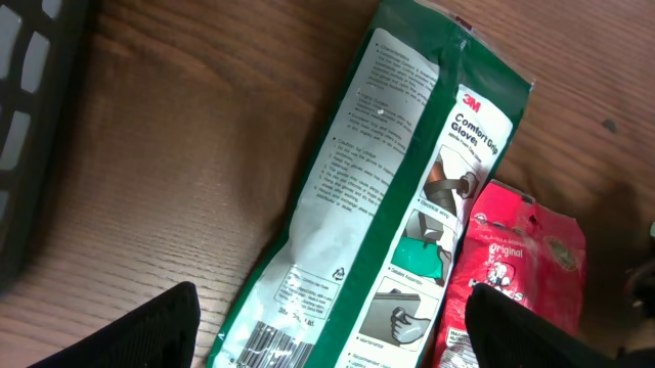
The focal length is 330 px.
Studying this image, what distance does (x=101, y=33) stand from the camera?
200mm

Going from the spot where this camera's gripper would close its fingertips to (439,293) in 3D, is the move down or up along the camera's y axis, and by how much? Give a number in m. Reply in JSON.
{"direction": "down", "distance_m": 0.036}

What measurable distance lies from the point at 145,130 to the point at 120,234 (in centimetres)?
6.5

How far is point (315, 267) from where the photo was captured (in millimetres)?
189

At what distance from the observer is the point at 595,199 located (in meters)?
0.274

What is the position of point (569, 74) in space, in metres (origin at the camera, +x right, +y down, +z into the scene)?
(0.199, -0.091, 0.272)

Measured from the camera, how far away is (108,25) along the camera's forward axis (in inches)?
7.90

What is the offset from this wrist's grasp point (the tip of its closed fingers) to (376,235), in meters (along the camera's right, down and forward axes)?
(0.029, -0.003, 0.103)

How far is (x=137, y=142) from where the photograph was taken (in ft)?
0.665

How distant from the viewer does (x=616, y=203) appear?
27.9cm

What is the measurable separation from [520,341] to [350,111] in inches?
6.21

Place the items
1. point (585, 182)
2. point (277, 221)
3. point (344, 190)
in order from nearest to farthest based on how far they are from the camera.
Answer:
point (344, 190) < point (277, 221) < point (585, 182)

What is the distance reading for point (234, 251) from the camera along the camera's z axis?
21.3 cm

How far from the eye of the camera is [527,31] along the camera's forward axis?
264 mm

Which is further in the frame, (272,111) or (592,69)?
(592,69)

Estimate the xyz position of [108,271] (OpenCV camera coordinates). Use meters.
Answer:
(-0.132, 0.052, 0.198)

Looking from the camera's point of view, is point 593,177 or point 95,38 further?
point 593,177

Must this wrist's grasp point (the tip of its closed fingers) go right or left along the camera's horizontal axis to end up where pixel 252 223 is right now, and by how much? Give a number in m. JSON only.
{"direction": "left", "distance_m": 0.049}

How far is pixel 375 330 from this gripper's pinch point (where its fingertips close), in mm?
120

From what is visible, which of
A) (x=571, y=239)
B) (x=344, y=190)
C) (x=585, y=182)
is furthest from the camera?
(x=585, y=182)

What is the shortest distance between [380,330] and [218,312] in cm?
10.2

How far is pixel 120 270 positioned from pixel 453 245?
20.8 cm

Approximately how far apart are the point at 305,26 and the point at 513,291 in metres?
0.225

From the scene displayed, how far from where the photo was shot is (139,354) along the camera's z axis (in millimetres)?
72

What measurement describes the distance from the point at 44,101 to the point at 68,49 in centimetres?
3.4

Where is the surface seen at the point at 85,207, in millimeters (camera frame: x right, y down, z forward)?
(-145, 13, 196)

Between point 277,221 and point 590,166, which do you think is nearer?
point 277,221
